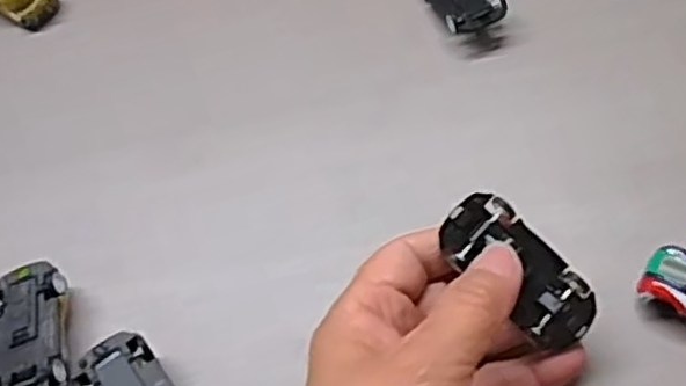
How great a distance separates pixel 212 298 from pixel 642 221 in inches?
7.61

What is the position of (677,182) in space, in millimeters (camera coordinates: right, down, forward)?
(150, -5, 343)

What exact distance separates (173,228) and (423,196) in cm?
12.0

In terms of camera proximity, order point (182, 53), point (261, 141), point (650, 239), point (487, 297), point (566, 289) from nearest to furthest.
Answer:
point (487, 297)
point (566, 289)
point (650, 239)
point (261, 141)
point (182, 53)

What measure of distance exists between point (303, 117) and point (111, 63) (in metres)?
0.120

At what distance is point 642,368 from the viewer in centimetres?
30.8

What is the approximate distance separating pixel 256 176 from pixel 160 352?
0.318 ft

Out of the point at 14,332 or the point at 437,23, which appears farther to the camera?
the point at 437,23

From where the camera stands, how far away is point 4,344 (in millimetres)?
347

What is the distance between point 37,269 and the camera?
35.9cm

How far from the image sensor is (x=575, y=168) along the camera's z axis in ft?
1.188

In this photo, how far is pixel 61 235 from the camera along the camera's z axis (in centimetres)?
39.2

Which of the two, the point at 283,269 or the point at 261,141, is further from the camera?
the point at 261,141

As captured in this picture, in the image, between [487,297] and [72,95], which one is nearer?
[487,297]

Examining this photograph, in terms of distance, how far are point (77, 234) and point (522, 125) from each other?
0.719ft

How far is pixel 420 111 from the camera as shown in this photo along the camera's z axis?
0.398 m

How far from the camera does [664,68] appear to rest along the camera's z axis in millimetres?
369

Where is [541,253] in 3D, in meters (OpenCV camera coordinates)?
(0.076, 0.023, 0.297)

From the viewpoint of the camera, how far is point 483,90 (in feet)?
1.289

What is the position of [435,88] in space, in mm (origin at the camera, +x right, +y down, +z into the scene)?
(48, -54, 401)

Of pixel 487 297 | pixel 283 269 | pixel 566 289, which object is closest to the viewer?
pixel 487 297

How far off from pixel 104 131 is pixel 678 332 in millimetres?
297

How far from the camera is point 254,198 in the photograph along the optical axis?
0.393 m
